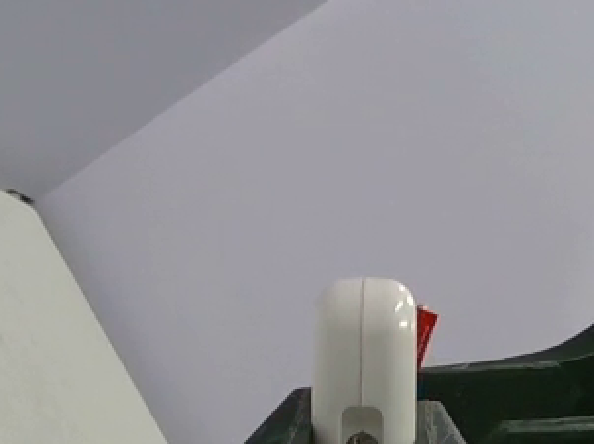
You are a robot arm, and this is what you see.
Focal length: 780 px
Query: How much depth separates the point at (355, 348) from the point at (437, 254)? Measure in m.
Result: 0.771
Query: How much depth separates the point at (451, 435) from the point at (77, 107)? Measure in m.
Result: 0.842
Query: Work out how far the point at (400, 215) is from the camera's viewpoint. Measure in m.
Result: 0.916
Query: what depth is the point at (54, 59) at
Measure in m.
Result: 0.883
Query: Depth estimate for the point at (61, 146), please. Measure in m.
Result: 1.002
